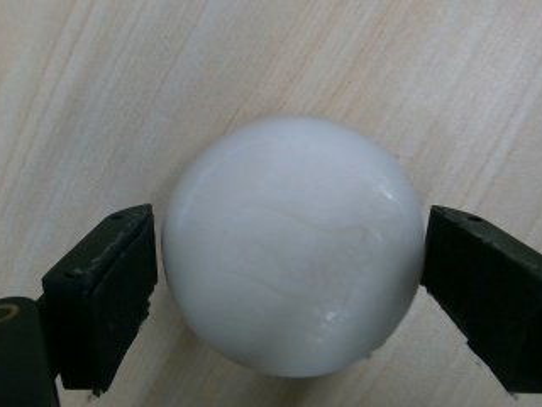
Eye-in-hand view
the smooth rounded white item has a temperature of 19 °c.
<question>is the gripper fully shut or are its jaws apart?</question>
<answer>jaws apart</answer>
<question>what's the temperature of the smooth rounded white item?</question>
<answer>19 °c</answer>
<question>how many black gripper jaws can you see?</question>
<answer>two</answer>
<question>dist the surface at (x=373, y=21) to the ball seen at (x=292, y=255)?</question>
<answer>8.5 centimeters</answer>
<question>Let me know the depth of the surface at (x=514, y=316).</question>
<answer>7.0 centimeters</answer>
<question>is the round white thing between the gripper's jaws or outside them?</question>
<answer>between</answer>
